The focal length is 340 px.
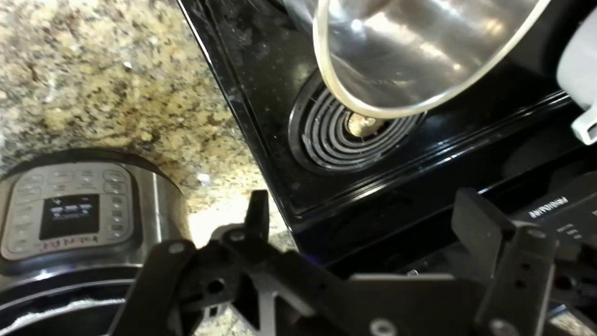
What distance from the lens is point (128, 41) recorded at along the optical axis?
34.4 centimetres

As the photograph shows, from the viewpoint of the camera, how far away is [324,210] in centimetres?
58.4

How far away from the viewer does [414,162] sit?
588 mm

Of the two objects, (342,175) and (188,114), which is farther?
(342,175)

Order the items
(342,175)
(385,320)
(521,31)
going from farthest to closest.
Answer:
(342,175) > (521,31) > (385,320)

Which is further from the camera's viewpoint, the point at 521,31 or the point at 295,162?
the point at 295,162

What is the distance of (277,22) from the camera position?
0.33m

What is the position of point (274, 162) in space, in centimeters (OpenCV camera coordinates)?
(-3.6, -0.9, 47.1)

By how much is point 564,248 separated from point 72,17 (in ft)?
1.29

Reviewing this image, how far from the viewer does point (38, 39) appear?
0.32 m

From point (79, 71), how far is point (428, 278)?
15.10 inches

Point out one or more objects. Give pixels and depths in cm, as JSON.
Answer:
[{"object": "cooker", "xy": [160, 205], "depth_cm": 39.8}, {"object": "stovetop", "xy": [261, 79], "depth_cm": 37.0}, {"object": "cream-white pot", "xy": [575, 69], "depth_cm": 52.6}]

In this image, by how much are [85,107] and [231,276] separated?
35.4 centimetres

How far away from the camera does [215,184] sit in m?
0.54

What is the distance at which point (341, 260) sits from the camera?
54.0cm

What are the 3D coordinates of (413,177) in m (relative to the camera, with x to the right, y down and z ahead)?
(0.195, 0.015, 0.591)

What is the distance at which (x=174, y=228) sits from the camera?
0.40 meters

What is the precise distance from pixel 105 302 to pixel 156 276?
258 mm
